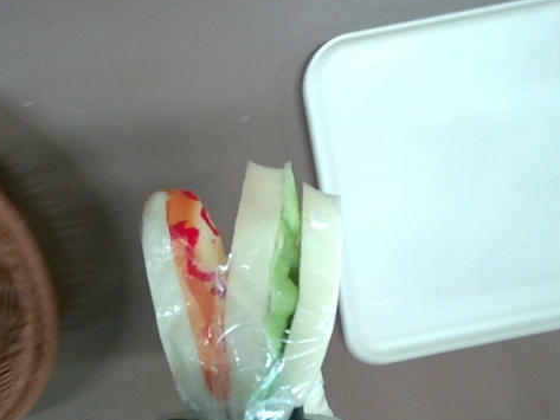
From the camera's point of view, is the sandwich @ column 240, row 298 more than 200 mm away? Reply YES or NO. NO
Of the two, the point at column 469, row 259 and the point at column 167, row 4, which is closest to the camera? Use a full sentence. The nearer to the camera, of the point at column 469, row 259 and the point at column 167, row 4, is the point at column 167, row 4.
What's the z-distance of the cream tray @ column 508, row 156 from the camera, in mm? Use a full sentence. In this image, the depth of the cream tray @ column 508, row 156 is roughly 345 mm.
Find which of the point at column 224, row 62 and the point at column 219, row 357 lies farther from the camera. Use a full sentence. Of the two, the point at column 224, row 62 and the point at column 219, row 357, the farther is the point at column 224, row 62.
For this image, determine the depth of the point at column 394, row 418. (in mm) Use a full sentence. The distance from the camera to the point at column 394, row 418 comes out to 421 mm.
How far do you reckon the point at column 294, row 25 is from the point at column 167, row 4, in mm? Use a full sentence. Going straight from the point at column 294, row 25 to the point at column 167, row 4 covers 83 mm.
